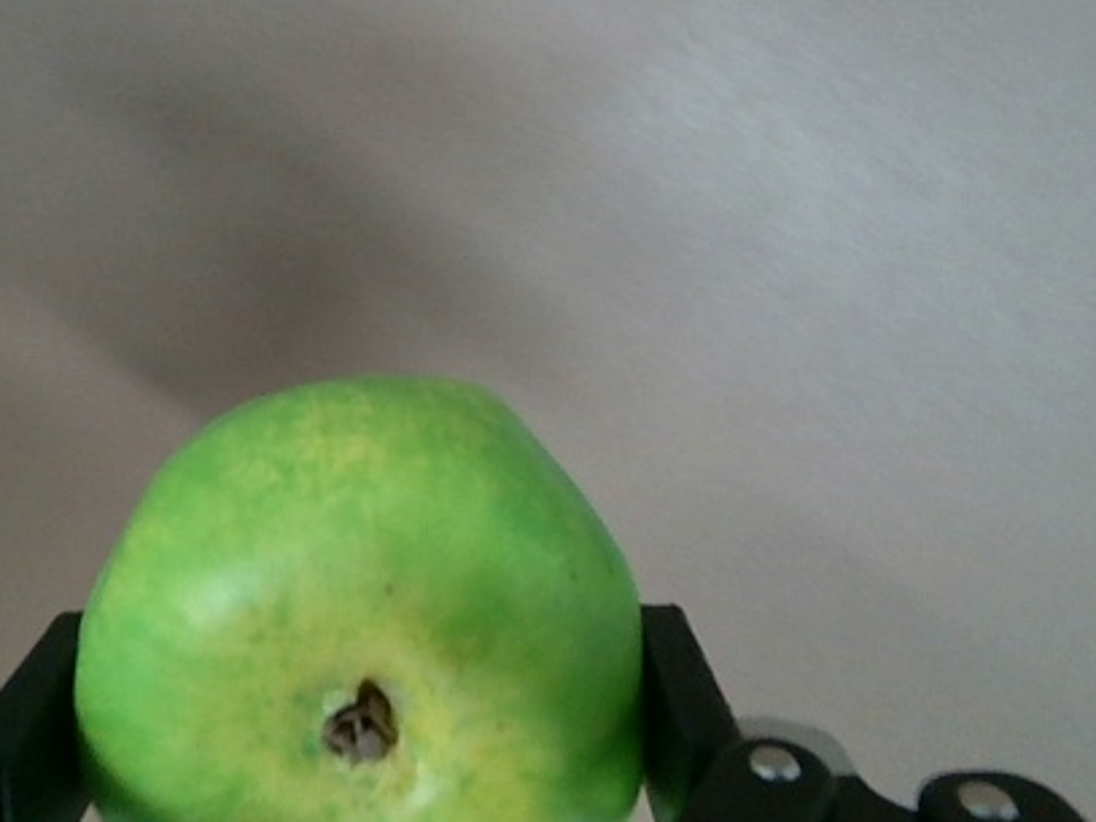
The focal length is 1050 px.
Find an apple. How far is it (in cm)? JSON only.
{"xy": [359, 667], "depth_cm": 11.2}
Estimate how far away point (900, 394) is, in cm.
29.1
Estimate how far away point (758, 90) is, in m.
0.28
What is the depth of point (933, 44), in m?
0.28
